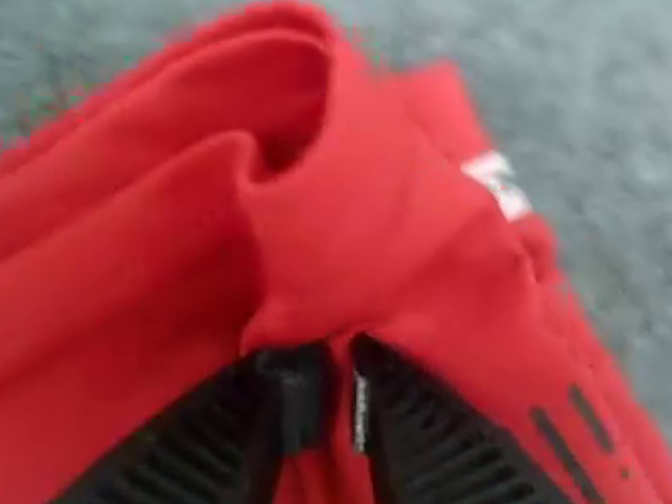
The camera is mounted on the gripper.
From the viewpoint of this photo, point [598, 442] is 11.6 cm away.
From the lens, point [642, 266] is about 13.6 cm away.
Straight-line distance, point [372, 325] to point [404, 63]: 4.6 cm.
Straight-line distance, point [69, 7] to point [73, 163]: 2.9 cm.
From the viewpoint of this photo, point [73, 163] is 11.2 cm away.
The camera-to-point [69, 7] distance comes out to 12.3 cm.
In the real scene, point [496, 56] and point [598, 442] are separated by 6.7 cm, point to point.
